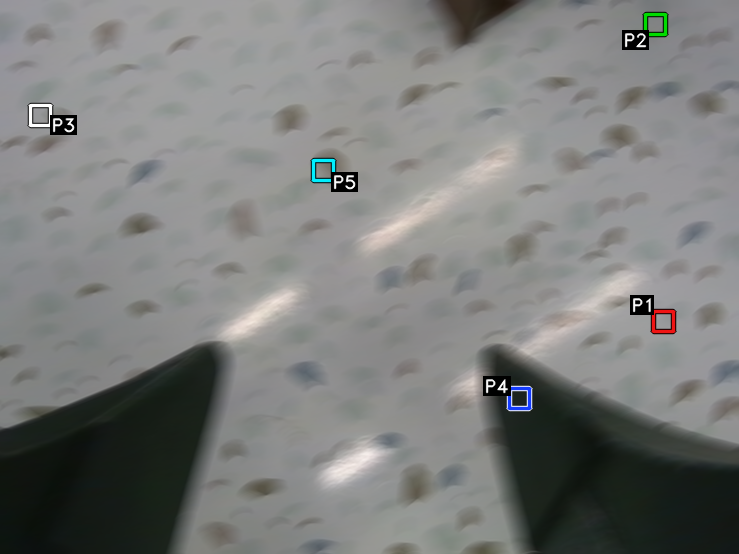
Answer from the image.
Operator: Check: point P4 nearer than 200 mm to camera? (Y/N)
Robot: Y.
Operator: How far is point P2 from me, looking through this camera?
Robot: Close to 332 mm.
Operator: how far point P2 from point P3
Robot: approx 454 mm
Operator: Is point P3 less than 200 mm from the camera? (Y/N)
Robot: N.
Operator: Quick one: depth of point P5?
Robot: 322 mm from the camera.
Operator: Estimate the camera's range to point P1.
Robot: Approximately 323 mm.
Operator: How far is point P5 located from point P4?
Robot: 246 mm or so.
